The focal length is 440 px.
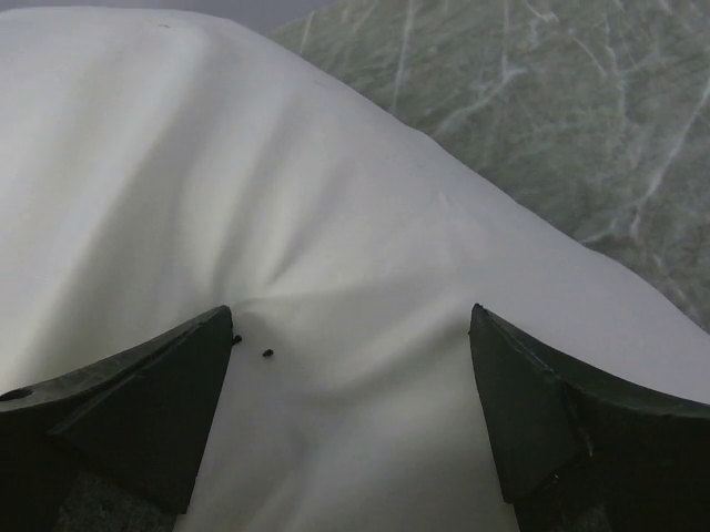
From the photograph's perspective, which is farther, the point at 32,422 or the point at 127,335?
the point at 127,335

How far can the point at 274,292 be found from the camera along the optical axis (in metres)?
0.164

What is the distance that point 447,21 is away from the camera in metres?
0.487

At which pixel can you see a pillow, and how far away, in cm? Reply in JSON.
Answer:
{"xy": [222, 165], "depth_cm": 18.4}

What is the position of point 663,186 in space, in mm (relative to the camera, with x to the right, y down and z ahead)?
(249, -64, 358)

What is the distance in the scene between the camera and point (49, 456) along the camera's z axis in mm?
65

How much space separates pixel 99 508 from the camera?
78mm

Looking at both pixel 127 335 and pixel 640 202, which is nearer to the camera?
pixel 127 335

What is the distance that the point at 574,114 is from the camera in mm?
403

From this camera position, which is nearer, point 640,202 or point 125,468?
point 125,468

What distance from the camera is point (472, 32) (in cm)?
47.1

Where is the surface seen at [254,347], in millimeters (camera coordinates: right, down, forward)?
(-40, 31, 160)

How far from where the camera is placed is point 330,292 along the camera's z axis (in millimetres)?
161

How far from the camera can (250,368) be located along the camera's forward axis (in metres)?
0.157

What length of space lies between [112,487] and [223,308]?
0.220ft

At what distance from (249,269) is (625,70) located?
404mm

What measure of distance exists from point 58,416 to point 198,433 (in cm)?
5.8

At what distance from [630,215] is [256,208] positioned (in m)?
0.326
